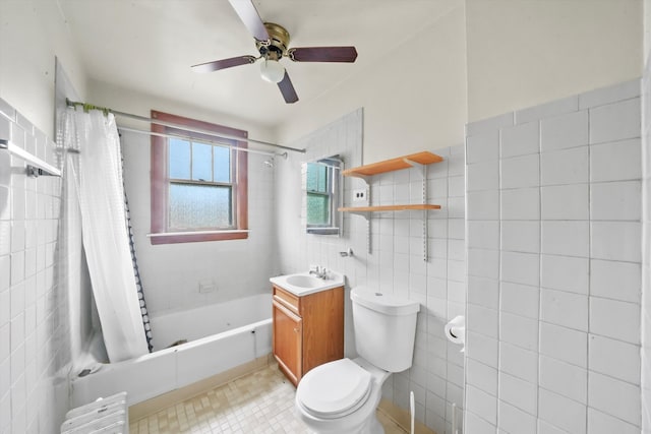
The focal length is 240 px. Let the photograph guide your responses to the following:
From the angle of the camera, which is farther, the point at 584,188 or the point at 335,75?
the point at 335,75

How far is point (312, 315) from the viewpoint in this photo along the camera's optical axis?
5.71 ft

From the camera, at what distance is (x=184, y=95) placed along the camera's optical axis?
2209 millimetres

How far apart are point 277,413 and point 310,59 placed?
88.9 inches

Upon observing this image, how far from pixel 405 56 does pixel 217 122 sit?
200 cm

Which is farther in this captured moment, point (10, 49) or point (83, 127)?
point (83, 127)

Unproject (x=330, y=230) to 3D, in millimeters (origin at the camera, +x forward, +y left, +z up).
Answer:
(2074, -40, -115)

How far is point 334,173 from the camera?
2025 mm

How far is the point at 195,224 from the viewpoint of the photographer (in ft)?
8.39

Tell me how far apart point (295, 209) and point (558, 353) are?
220 centimetres

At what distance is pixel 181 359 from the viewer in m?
1.71

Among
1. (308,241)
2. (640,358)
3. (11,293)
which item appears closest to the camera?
(640,358)

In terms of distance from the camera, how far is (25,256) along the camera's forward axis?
0.91 m

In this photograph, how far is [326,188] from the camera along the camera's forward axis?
7.00ft

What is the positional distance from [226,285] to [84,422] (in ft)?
4.97

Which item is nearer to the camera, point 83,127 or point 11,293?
point 11,293

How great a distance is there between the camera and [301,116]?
246 centimetres

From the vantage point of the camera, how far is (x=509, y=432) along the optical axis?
90 centimetres

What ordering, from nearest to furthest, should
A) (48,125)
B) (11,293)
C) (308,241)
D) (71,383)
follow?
(11,293) → (48,125) → (71,383) → (308,241)

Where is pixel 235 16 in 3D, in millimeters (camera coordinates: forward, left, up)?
(1322, 501, 1115)

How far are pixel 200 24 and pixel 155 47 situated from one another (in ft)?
1.50

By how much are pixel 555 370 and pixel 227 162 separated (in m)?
2.96

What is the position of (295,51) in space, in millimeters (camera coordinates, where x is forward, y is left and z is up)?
(1293, 163, 902)
